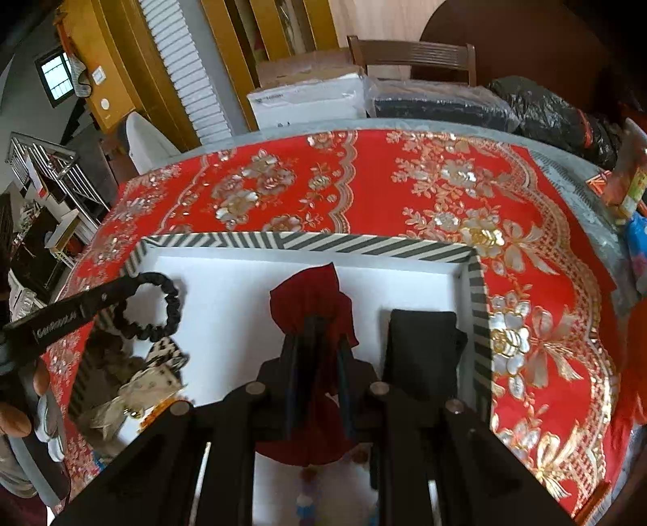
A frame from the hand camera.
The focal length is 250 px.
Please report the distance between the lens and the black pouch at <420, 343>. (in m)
0.125 metres

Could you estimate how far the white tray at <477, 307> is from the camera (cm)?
13.1 centimetres

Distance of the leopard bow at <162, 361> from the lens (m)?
0.172 metres

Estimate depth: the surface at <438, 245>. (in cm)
15.4 centimetres

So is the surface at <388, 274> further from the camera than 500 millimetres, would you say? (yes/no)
no

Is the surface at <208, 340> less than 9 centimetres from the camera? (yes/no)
no

